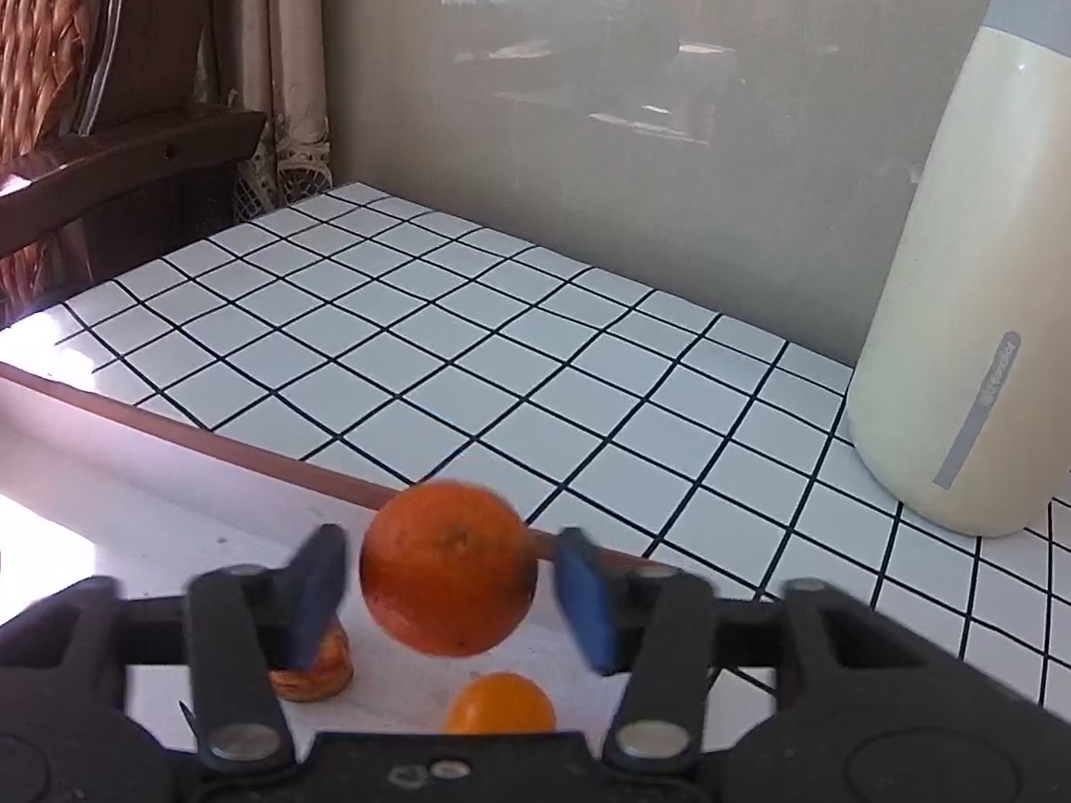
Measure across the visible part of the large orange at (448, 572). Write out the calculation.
Real size ≈ 3.3 cm
Endpoints: (448, 481), (448, 654)
Apparent size = 654 - 481 = 173 px
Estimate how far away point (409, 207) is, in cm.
53.2
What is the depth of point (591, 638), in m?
0.09
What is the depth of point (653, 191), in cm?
44.1
